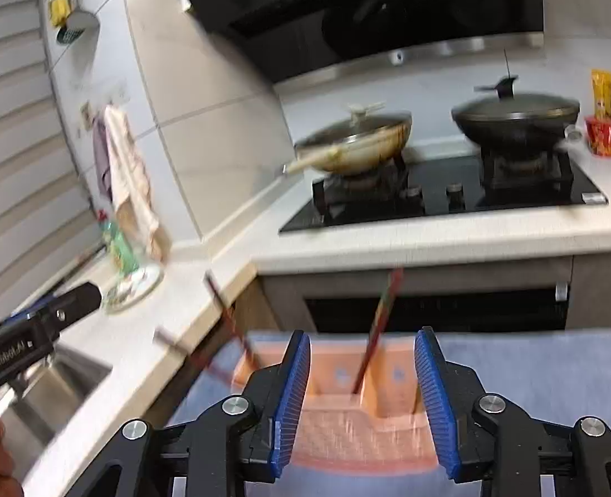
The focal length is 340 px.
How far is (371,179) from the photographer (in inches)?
35.36

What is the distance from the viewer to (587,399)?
27.2 cm

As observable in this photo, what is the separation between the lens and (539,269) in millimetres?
530

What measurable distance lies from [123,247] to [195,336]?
1.765 ft

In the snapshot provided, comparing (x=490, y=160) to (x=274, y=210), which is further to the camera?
(x=274, y=210)

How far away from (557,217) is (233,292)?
675 millimetres

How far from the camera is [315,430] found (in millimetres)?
298

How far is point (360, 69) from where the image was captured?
97.6 centimetres

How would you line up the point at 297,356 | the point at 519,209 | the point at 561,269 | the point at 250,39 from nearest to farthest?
the point at 297,356, the point at 561,269, the point at 519,209, the point at 250,39

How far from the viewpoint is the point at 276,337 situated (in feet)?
1.976

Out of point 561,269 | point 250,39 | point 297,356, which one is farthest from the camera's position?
point 250,39

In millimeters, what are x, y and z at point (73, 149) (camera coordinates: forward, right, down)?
(927, -789, -322)

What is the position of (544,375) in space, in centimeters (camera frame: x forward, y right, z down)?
(33.2, 29.2, 16.1)

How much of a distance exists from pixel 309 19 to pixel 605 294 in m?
1.020

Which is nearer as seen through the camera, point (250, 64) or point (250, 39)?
point (250, 39)

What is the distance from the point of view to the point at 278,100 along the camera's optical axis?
1.188 metres

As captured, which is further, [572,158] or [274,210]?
[274,210]

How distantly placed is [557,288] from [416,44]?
76.5cm

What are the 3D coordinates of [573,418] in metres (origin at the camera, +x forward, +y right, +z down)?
(0.264, 0.291, 0.194)

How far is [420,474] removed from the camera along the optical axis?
297mm

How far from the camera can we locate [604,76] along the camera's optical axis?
25.11 inches

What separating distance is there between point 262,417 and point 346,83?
1159 mm
